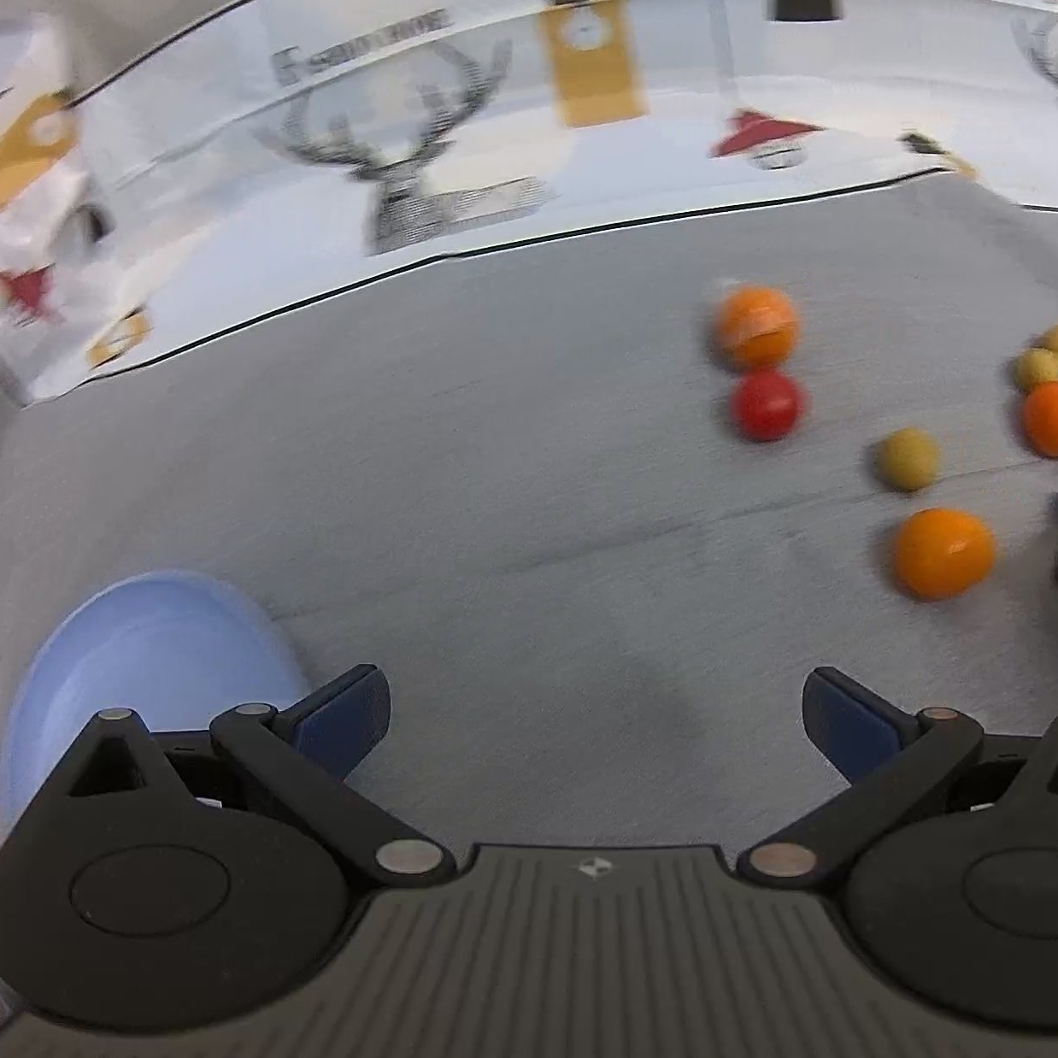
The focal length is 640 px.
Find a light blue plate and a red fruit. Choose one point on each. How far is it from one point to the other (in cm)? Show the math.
Light blue plate: pixel (179, 647), depth ≈ 23.2 cm
Red fruit: pixel (768, 400), depth ≈ 25.4 cm
Difference across the image ≈ 27.6 cm
Depth difference = 25.4 - 23.2 = 2.2 cm
Distance = √(difference across the image² + depth difference²) = √(27.6² + 2.2²) = 27.7 cm
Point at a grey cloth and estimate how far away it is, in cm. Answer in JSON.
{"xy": [479, 477], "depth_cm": 27.2}
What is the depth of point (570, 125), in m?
0.395
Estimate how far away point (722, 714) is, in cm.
21.2
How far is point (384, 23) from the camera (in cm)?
32.1
